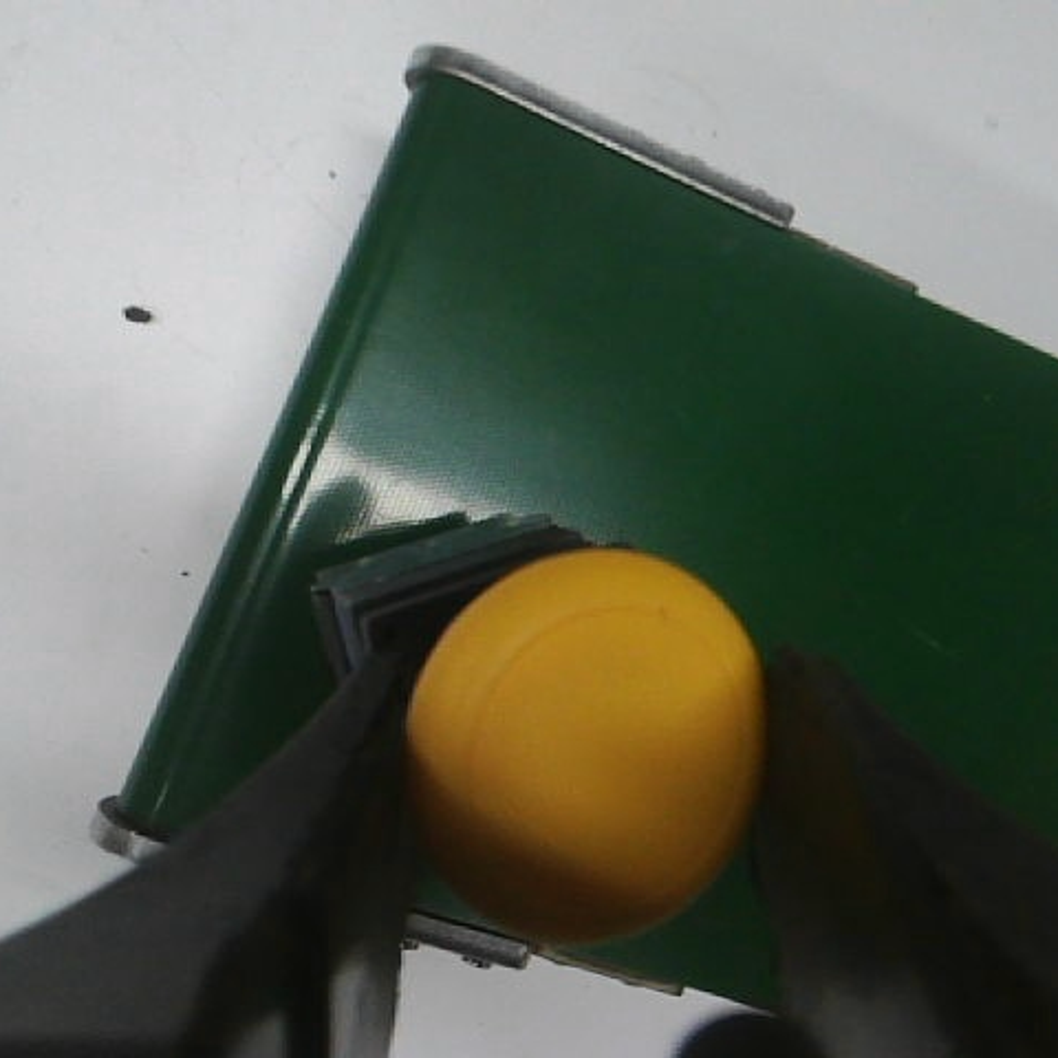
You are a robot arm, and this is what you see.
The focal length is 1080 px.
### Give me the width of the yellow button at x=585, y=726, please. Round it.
4 cm

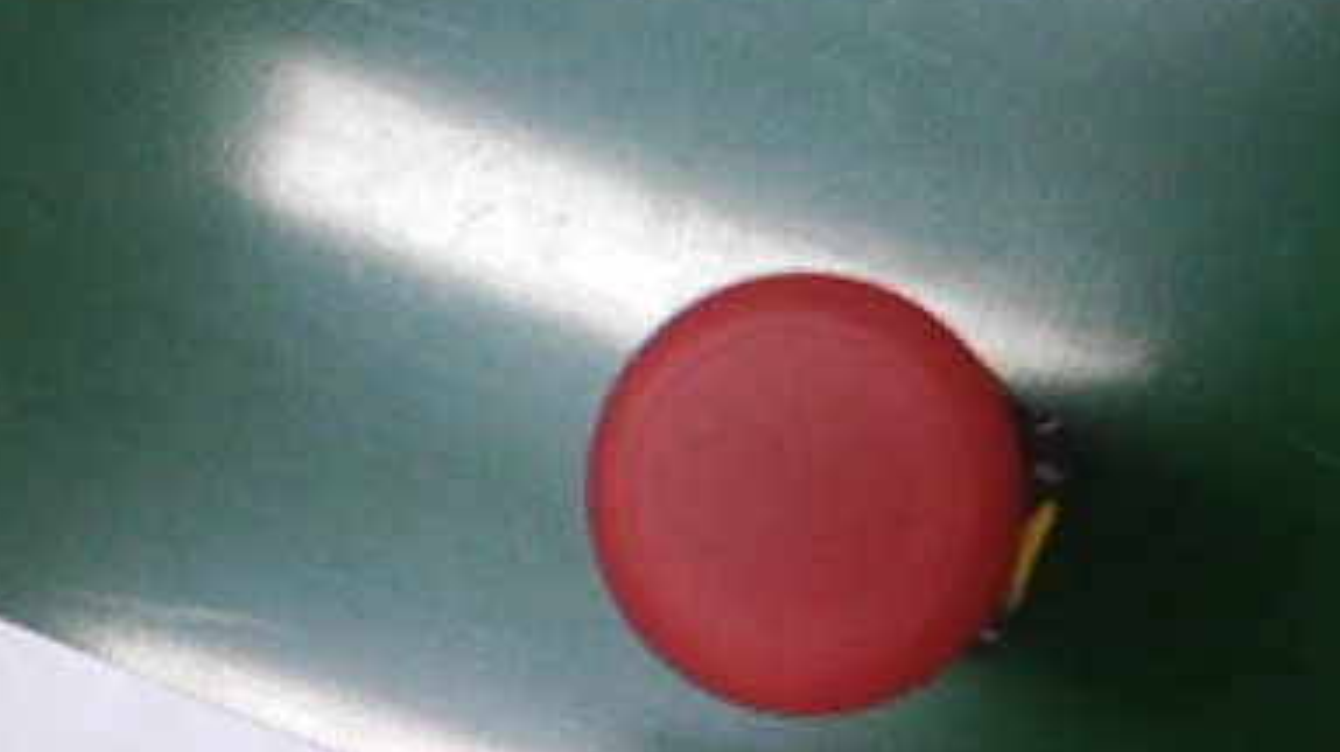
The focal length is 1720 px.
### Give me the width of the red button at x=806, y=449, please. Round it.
3 cm

